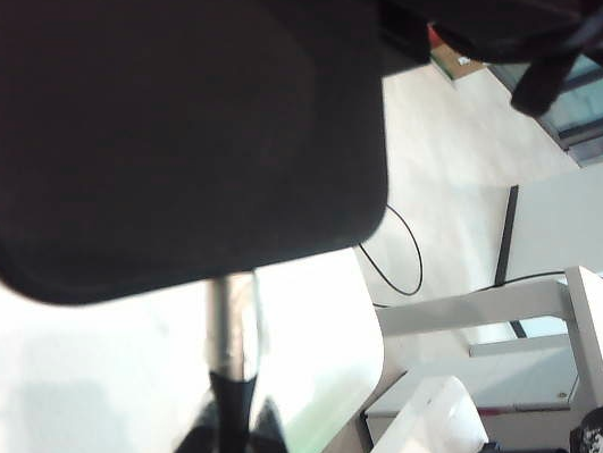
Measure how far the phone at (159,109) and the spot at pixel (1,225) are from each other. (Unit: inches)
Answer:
I'd say 1.1 in.
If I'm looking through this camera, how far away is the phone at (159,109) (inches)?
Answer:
About 3.1 in.
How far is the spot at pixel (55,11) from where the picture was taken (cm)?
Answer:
The camera is 6.9 cm from the spot at pixel (55,11).
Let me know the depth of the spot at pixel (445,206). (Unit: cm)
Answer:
The camera is 246.1 cm from the spot at pixel (445,206).
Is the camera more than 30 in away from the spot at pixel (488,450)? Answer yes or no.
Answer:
no
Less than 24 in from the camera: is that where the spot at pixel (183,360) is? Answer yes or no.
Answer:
yes
